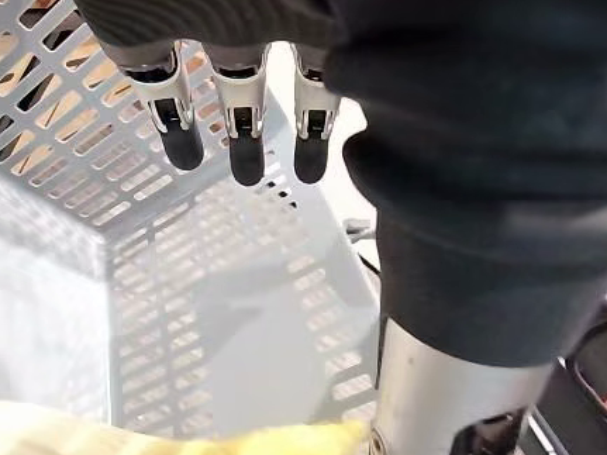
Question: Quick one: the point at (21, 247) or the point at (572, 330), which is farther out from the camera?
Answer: The point at (21, 247).

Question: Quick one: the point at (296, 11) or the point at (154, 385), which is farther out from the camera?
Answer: The point at (154, 385).

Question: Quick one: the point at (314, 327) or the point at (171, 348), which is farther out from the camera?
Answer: The point at (171, 348).

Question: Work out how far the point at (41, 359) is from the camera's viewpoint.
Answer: About 24.8 cm.

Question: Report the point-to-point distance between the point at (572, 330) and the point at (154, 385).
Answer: Best guess: 25.0 cm.

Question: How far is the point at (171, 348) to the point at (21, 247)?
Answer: That's roughly 12.0 cm.

